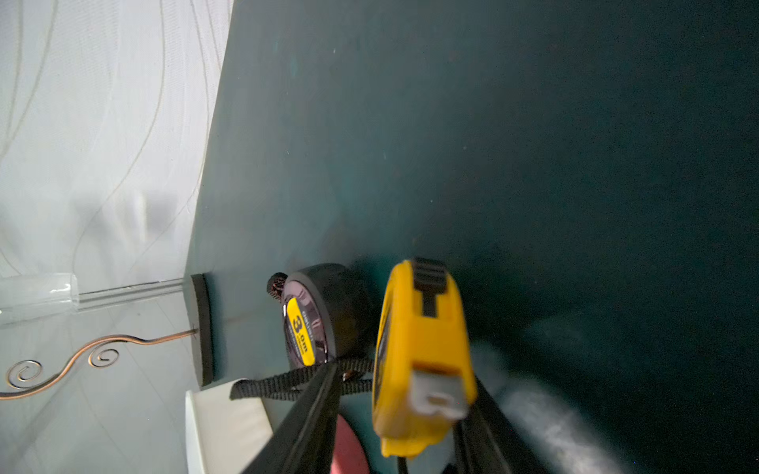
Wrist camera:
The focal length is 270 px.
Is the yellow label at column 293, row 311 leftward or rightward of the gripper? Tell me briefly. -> Left, that's it.
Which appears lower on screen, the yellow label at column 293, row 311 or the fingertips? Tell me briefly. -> In the camera image, the fingertips appear lower than the yellow label at column 293, row 311.
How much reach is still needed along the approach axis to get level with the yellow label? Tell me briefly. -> Around 1.9 in forward.
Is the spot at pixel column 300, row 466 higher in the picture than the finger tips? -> No.
